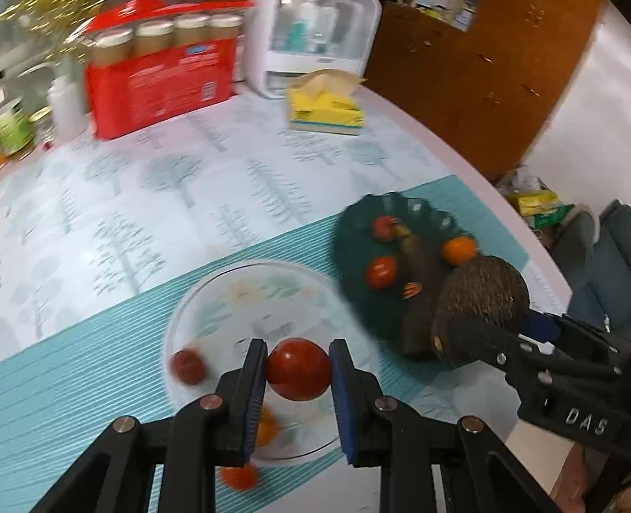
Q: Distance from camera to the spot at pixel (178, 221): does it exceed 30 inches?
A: No
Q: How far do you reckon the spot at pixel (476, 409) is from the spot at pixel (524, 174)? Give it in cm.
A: 186.6 centimeters
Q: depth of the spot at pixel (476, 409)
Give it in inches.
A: 10.1 inches
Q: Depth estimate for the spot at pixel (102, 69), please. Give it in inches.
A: 10.3 inches
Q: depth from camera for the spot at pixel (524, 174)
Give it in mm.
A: 1489 millimeters
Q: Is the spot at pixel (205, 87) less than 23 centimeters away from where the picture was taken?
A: No
